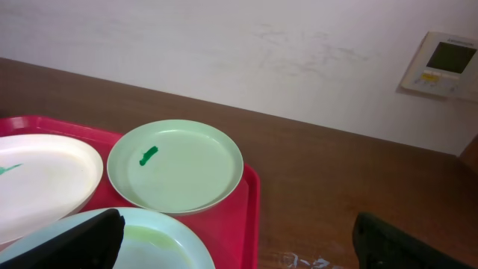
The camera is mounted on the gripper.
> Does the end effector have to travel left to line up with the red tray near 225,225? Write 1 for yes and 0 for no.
1
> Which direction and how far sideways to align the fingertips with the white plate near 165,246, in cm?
Left: 7.6 cm
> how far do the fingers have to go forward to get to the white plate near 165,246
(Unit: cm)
About 10.9 cm
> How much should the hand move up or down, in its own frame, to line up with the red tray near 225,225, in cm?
Down: 15.5 cm
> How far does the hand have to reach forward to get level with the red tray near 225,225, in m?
About 0.152 m
